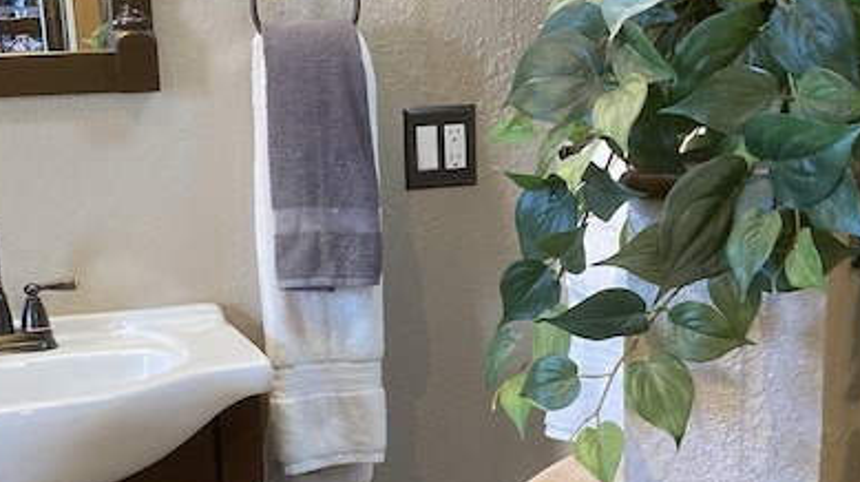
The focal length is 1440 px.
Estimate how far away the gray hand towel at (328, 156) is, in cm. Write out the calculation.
Edges: (315, 23), (330, 290)
Physical span ≈ 38.4 cm
Span in pixels = √((330 − 315)² + (290 − 23)²) = 267 px
Distance = focal length × physical span / span in pixels = 1440 × 38.4 / 267 = 207.1 cm
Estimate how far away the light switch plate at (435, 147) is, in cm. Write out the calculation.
Edges: (439, 107), (439, 189)
Physical span ≈ 13.1 cm
Span in pixels = 189 − 107 = 82 px
Distance = focal length × physical span / span in pixels = 1440 × 13.1 / 82 = 230.0 cm
